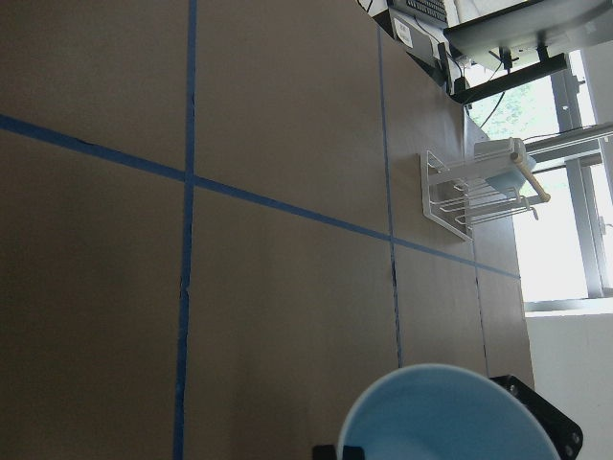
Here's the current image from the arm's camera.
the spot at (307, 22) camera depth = 62.4 centimetres
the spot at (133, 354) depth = 34.8 centimetres
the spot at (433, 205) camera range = 87.6 centimetres
